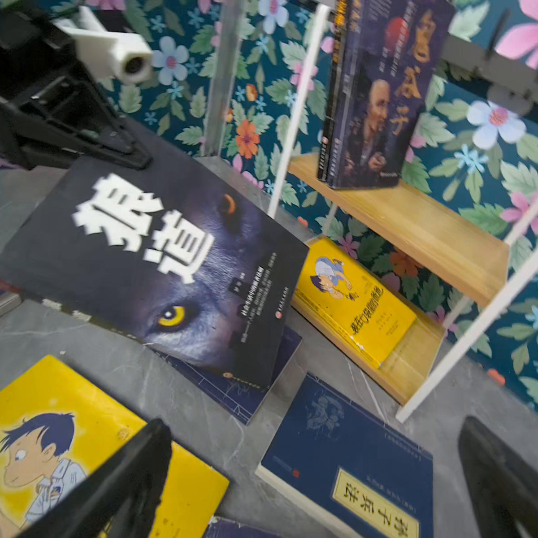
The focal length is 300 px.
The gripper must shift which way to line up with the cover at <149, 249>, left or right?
Left
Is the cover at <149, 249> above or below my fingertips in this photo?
Above
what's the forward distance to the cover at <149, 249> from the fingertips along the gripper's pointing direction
15.7 cm
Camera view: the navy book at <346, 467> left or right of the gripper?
Right
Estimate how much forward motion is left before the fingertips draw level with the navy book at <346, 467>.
13.4 cm
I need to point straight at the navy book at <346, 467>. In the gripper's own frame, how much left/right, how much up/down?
4.1 cm right, 24.6 cm down
